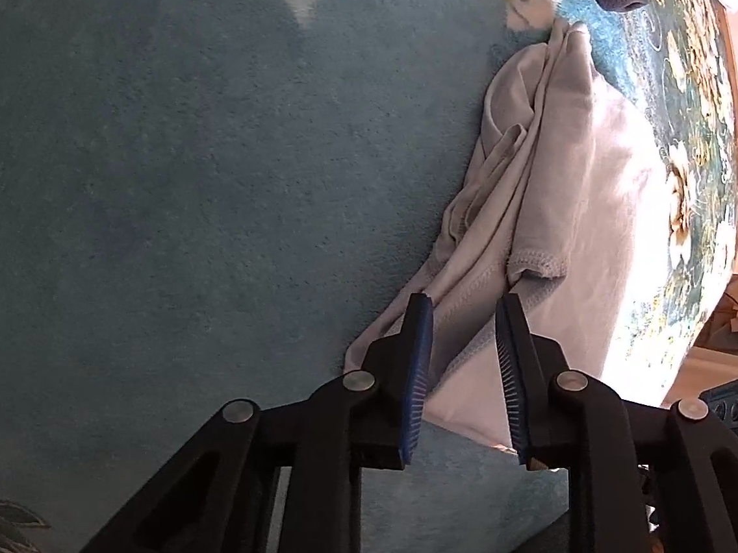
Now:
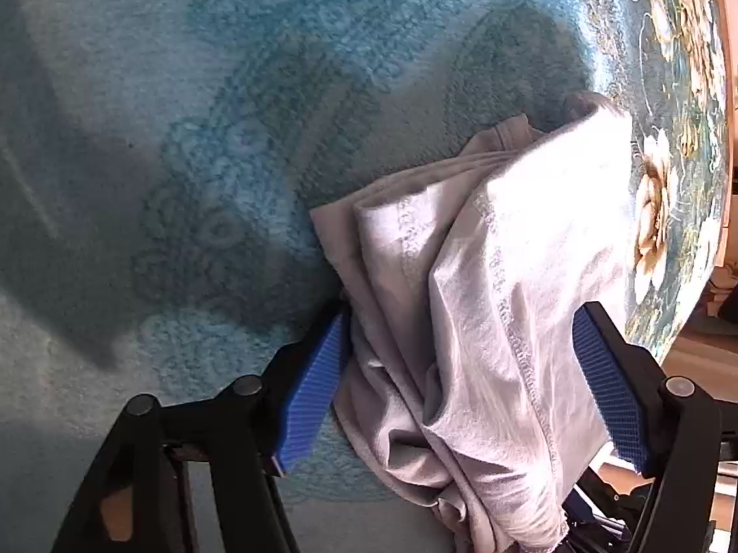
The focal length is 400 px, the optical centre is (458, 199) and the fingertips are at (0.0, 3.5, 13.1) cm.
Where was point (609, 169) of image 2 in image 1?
[648, 156]
